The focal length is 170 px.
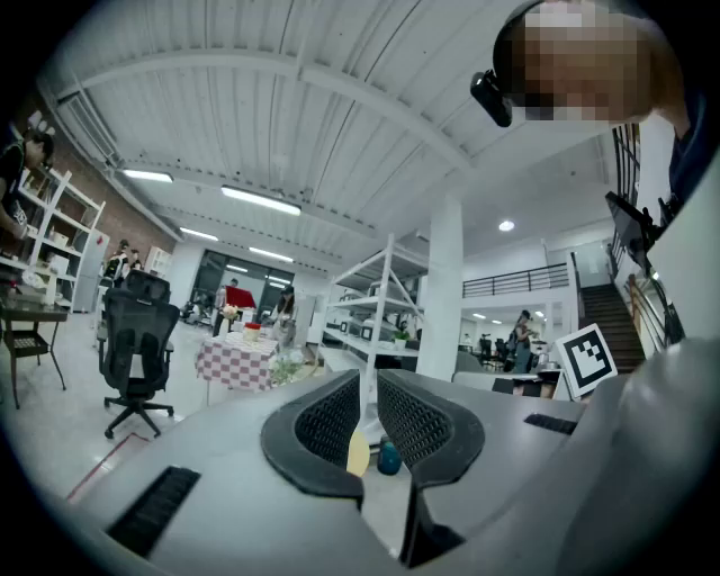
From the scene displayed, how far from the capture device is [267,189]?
2.303 metres

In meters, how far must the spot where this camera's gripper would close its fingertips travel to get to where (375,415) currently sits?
1.690

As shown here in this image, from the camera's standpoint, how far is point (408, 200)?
2210 millimetres

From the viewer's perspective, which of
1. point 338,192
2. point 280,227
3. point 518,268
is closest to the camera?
point 338,192

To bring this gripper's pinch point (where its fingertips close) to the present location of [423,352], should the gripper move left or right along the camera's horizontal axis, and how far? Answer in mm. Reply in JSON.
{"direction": "right", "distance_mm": 486}

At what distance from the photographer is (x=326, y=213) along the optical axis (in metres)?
2.711

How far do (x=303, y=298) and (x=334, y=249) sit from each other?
7.247ft

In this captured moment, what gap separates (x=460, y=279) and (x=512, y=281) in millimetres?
5596

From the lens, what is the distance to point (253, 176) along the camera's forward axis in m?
2.008

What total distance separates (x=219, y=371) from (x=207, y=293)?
16.474 feet

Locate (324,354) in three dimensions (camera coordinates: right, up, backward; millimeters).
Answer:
(-632, -1060, -2484)

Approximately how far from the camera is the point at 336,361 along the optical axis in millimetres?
2240

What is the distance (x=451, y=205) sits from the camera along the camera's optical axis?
5.192 feet

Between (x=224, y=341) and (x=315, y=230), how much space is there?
2762mm

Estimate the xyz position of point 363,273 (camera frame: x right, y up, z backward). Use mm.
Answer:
(-21, 168, -2274)

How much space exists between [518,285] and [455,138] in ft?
19.293

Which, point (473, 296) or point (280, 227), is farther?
point (473, 296)

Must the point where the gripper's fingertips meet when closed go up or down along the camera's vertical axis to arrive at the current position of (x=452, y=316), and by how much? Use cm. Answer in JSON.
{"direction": "down", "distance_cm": 20.4}

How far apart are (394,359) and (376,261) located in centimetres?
148.7

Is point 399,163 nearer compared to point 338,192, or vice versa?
point 399,163

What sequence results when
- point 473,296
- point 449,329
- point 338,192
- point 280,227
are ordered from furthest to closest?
point 473,296 > point 280,227 > point 338,192 > point 449,329

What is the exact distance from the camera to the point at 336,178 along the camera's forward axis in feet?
6.605

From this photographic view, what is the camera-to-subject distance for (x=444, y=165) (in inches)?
60.48

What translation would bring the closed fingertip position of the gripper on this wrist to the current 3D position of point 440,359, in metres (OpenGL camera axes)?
(0.591, -0.533, -1.129)

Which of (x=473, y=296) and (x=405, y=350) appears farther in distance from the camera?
(x=473, y=296)

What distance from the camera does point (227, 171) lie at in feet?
6.163

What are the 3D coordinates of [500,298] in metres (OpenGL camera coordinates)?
(4.936, -0.452, -5.303)
